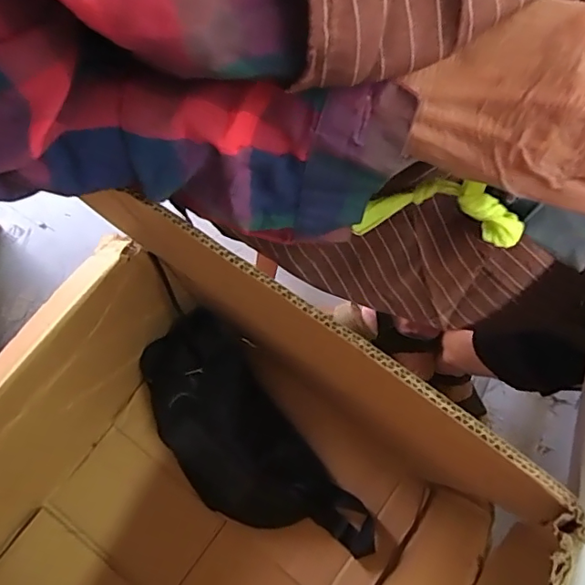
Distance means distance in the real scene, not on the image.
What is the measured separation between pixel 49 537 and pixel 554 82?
73.5 cm

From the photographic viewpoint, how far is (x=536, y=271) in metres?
0.381

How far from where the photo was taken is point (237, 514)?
0.600 metres

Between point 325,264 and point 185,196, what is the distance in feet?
0.487

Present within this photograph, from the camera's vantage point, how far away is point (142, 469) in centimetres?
69.4

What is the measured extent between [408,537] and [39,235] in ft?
3.081

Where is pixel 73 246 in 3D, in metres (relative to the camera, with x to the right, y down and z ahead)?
(-0.467, -0.098, 1.094)

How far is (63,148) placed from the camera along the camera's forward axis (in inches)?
9.29

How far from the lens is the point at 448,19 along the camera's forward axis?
181 mm

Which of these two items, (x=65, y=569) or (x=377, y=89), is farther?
(x=65, y=569)

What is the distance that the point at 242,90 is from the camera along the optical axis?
218 millimetres

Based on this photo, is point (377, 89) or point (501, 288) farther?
point (501, 288)

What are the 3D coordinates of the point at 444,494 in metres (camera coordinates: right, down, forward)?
(0.189, 0.251, 0.639)

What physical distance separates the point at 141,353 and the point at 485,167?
1.817ft

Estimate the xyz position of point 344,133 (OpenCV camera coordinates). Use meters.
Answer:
(0.023, -0.069, 0.222)

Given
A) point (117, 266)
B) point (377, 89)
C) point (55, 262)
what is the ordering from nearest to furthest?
point (377, 89) → point (117, 266) → point (55, 262)

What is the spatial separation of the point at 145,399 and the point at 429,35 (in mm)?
635

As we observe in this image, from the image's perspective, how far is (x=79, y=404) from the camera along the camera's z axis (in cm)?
62.3

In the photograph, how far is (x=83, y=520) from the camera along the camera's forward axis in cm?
66.9

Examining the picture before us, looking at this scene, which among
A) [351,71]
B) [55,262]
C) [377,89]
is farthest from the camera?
[55,262]

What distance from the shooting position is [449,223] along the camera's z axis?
1.201 ft

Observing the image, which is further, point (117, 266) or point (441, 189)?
point (117, 266)

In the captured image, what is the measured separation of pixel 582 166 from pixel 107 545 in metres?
0.691
